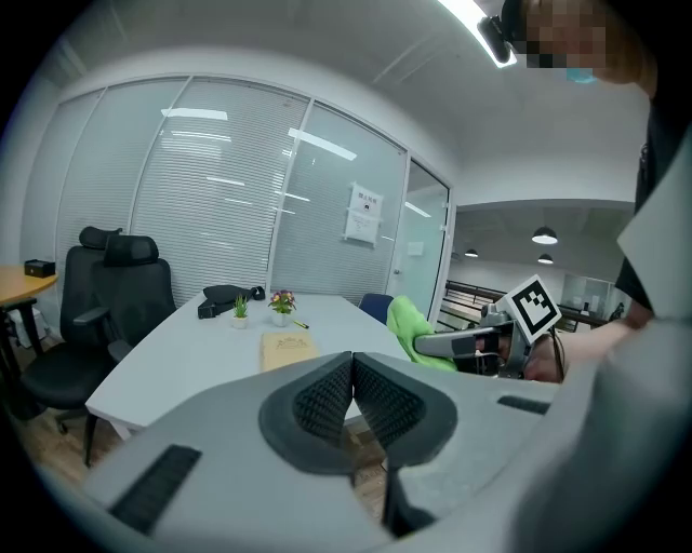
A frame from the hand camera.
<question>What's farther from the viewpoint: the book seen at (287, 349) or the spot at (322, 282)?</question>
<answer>The spot at (322, 282) is the farther one.</answer>
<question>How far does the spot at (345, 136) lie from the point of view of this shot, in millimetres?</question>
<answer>Its depth is about 1163 mm.</answer>
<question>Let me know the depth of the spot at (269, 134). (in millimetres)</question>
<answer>That's 895 mm.</answer>
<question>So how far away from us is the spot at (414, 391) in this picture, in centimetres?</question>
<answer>Roughly 5.7 cm from the viewpoint.</answer>
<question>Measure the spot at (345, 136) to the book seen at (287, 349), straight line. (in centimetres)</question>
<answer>Approximately 158.7 cm.</answer>
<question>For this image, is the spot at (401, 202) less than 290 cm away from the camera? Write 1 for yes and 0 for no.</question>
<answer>1</answer>
